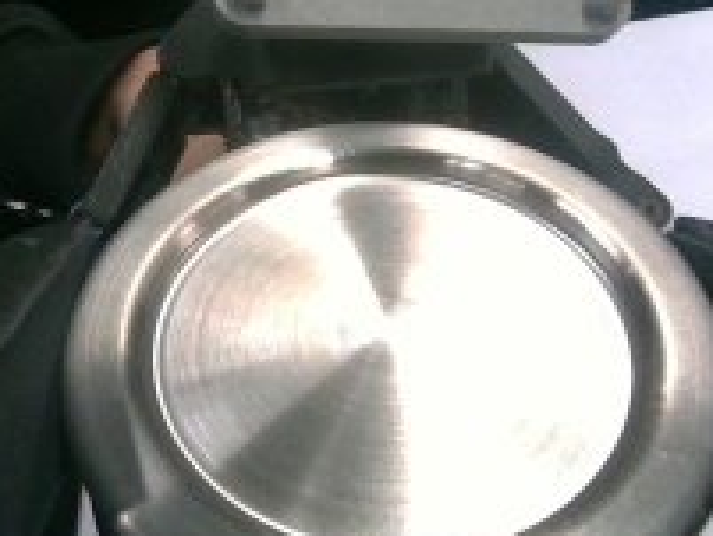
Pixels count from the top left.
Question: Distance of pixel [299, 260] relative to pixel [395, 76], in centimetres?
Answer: 5.9 centimetres

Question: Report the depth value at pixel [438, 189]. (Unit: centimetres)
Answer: 9.3 centimetres

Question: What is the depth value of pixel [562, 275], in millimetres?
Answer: 87 millimetres

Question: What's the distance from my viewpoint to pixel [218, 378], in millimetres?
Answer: 78 millimetres

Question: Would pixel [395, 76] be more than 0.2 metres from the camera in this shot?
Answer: No

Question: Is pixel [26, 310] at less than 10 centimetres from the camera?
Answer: Yes

